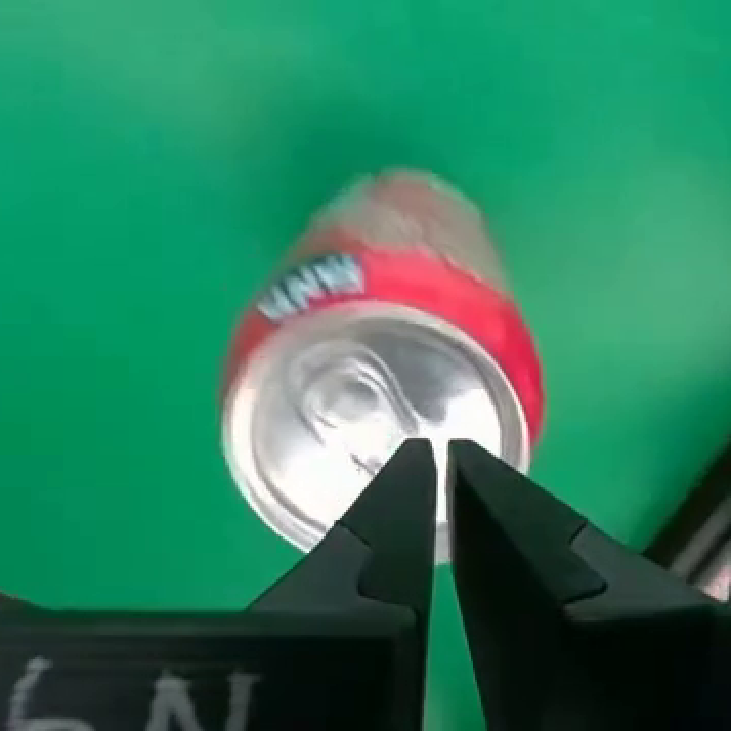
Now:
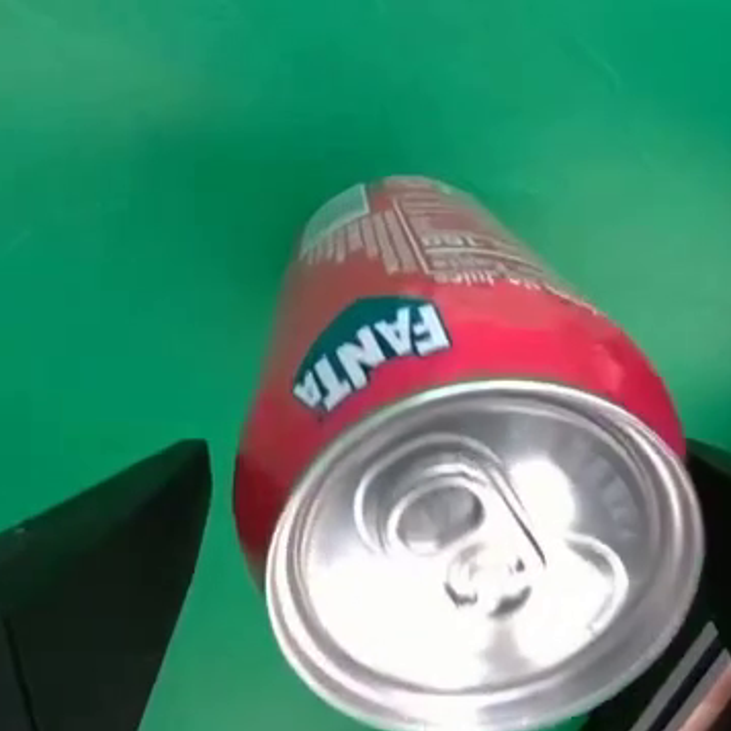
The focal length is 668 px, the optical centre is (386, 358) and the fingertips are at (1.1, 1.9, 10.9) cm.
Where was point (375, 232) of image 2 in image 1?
[360, 210]
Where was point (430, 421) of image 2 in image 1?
[350, 337]
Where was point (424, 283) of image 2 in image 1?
[361, 249]
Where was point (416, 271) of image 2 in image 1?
[361, 240]
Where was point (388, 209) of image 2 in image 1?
[376, 196]
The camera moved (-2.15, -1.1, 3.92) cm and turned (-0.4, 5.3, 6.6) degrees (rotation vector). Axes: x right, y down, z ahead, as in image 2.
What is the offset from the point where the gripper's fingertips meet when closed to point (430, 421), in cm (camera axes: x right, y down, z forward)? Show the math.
Same point in image 1: (350, 337)
Lens distortion: small
With the camera's turn undone = (350, 337) rotated by (0.4, -5.3, -6.6) degrees = (285, 340)
Shift in x = 285 - 430 = -145 px
Pixels from centre = 285 - 386 = -101 px
Depth = (focal length * move right - pixels from centre * move ahead) / shift = (668 * (-2.15) - (-101) * 3.92) / (-145) = (-1436.2 - (-395.92)) / (-145) = -1040.28 / (-145) = 7.2 cm
Right of the camera = (x - centre x) * depth / focal length = (430 - 386) * 7.2 / 668 = 0.5 cm
Down from the camera = (y - centre y) * depth / focal length = (421 - 358) * 7.2 / 668 = 0.7 cm
From the fingertips = (right, down, depth) - fingertips = (0.5, 0.7, 7.2) - (1.1, 1.9, 10.9) = (-0.6, -1.2, -3.7) cm
Would closing now pinch that exact spot? no
